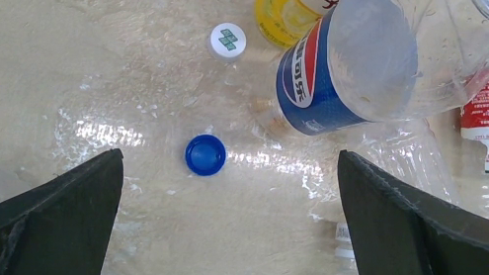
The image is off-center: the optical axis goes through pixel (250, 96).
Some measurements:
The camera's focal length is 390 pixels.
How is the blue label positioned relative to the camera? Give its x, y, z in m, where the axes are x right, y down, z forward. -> [0.032, 0.004, 0.205]
